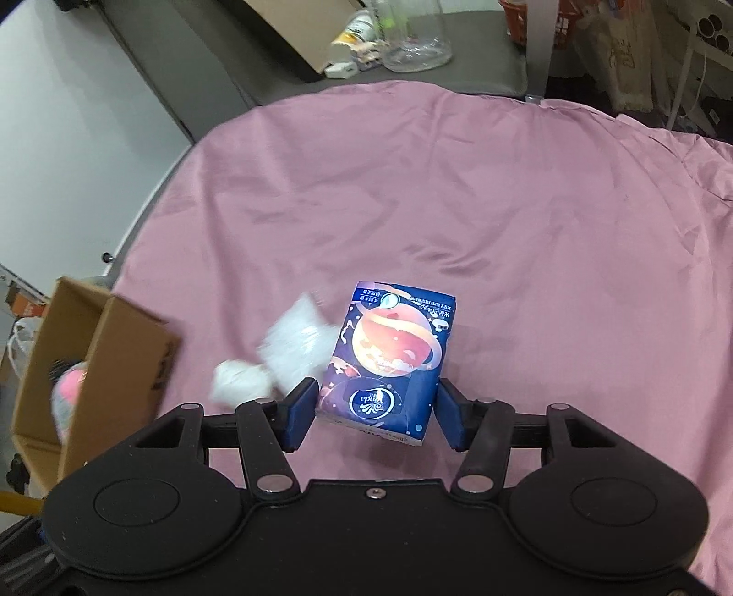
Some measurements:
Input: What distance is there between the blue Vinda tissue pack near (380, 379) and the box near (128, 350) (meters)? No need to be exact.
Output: 0.23
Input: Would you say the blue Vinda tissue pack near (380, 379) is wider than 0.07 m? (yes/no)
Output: No.
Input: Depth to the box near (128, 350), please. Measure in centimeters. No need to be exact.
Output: 23
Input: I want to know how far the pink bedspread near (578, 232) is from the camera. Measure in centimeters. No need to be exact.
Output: 21
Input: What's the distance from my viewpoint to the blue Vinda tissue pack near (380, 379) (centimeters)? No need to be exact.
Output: 13
